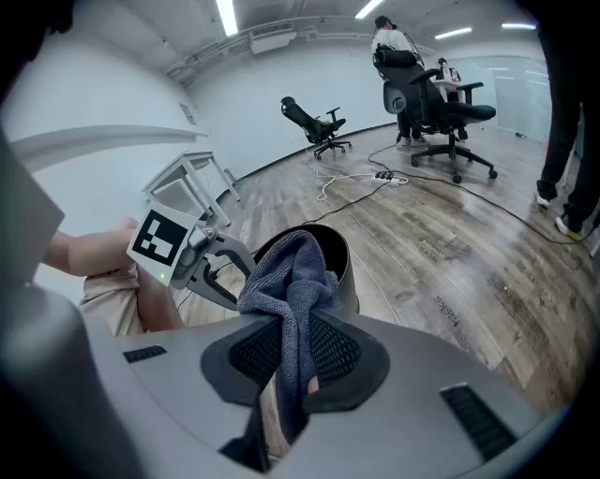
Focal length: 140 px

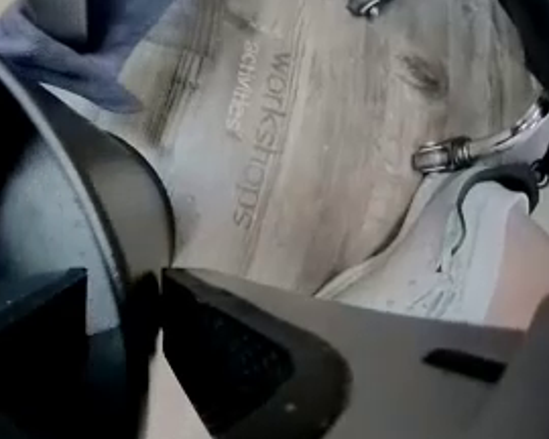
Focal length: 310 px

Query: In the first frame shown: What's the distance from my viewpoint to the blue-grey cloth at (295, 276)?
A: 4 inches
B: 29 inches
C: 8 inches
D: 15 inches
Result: A: 4 inches
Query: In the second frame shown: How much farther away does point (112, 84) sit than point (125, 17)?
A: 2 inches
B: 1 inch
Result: B: 1 inch
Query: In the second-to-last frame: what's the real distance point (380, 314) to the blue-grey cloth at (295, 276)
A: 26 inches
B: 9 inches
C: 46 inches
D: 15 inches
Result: D: 15 inches
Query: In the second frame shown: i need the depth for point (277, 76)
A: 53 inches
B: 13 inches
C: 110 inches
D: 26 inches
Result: B: 13 inches
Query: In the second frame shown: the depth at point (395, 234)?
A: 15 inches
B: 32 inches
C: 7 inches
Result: A: 15 inches
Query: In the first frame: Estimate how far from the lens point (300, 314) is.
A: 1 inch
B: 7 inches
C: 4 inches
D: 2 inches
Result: C: 4 inches
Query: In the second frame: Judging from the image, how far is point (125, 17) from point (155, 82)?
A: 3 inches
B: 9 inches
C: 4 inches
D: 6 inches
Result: D: 6 inches
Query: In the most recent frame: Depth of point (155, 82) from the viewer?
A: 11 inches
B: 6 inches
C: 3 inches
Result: A: 11 inches
